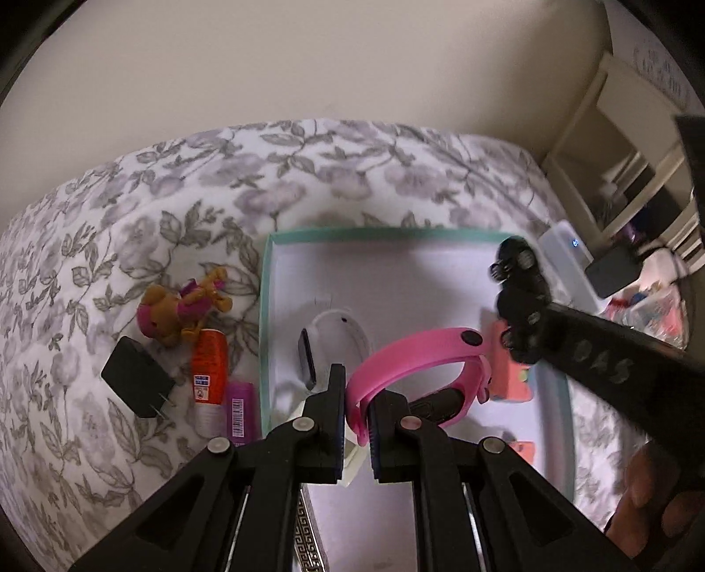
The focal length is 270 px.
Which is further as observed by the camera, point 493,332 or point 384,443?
point 493,332

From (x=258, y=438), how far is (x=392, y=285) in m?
0.155

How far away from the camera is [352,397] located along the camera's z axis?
0.093 m

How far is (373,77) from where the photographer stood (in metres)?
0.277

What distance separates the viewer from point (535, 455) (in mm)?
165

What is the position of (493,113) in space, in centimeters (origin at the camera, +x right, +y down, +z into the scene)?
(23.4, -31.1, 32.0)

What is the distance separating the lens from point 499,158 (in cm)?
32.4

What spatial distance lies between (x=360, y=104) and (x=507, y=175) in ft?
0.764

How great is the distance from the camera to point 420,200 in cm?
26.1

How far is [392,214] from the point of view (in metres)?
0.250

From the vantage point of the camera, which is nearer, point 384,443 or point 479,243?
point 384,443

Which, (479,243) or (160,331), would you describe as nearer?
(160,331)

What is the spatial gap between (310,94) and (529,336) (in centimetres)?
38.3

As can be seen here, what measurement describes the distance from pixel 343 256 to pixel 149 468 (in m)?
0.246

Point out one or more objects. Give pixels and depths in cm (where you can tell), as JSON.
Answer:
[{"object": "purple tube", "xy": [241, 414], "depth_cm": 16.0}, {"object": "pink fitness band", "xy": [419, 352]}, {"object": "teal-rimmed box", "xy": [263, 308], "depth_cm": 17.4}, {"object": "white fitness band", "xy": [335, 348]}]

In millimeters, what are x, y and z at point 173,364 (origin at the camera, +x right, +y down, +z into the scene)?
(-141, 49, 177)

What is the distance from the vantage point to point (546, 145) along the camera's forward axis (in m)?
0.359

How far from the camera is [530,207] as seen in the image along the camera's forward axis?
287mm
